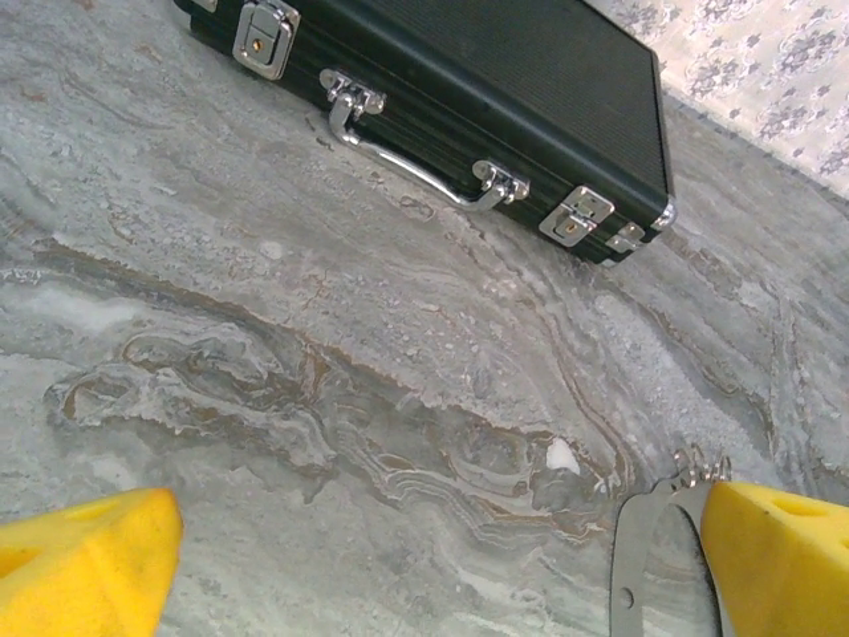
Q1. What's the horizontal offset of the plate @ (641, 554) from the tool tip in this view?
(A) right by 10.6 cm (B) left by 10.6 cm
A1. A

Q2. The handle @ (411, 166), left or right of the fingertips, and how much?
A2. Left by 1.5 cm

Q3. how far ahead along the gripper direction is the handle @ (411, 166)
(A) 65.5 cm (B) 40.1 cm (C) 24.6 cm
A3. C

Q4. State the up/down offset of the handle @ (411, 166) from the gripper's pointing line in the end effector's frame.
(A) up by 2.1 cm (B) down by 2.1 cm
A4. A

Q5. How far ahead along the tool axis is the plate @ (641, 554) from the TCP?
(A) 6.8 cm (B) 21.7 cm (C) 12.1 cm
A5. C

